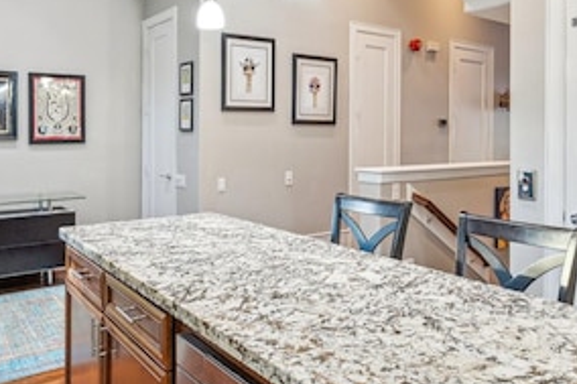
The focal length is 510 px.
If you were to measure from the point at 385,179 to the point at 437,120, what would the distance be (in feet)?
8.53

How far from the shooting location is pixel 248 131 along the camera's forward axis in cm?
457

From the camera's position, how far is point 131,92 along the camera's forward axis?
5.18m

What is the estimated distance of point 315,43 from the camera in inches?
193

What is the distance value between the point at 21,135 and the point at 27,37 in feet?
3.02

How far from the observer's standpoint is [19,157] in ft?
15.1

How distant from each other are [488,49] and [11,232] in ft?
19.5

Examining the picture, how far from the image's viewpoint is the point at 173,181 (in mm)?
4680

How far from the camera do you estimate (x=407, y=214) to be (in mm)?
2265

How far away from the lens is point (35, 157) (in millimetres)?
4690

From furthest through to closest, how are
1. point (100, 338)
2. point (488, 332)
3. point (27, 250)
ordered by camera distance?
point (27, 250)
point (100, 338)
point (488, 332)

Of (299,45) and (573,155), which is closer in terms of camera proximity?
(573,155)

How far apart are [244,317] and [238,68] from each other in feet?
11.3

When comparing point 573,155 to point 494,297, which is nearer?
point 494,297

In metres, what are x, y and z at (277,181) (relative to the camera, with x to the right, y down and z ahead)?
(-0.13, -0.13, 4.81)

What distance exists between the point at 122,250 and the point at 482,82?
5.94 metres

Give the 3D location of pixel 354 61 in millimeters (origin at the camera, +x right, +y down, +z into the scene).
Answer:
(665, -1382, 5244)

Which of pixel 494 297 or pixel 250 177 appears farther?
pixel 250 177

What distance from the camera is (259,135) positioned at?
15.2 ft

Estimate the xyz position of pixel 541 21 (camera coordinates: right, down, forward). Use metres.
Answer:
(1.40, -0.98, 2.88)

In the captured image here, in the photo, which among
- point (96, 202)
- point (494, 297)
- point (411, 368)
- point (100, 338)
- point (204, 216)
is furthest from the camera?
point (96, 202)

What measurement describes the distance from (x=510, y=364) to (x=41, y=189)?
4.62 metres

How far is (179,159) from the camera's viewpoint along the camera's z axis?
4607 millimetres
